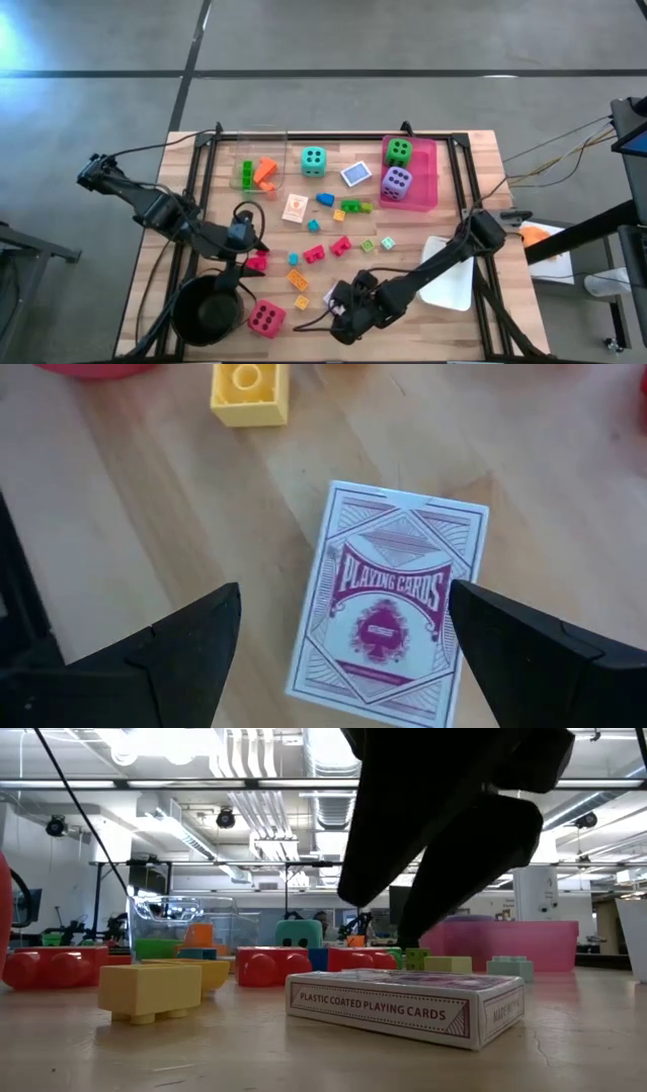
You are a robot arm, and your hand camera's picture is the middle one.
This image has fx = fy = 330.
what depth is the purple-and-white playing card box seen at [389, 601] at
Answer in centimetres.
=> ~13.2 cm.
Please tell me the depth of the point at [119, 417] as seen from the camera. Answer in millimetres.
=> ~183 mm.
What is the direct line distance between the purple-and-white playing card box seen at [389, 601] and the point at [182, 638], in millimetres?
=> ~85 mm.
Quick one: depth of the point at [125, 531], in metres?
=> ~0.173 m.
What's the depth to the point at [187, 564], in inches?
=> ~6.5 in.
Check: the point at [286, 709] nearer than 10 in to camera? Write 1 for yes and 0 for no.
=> 1
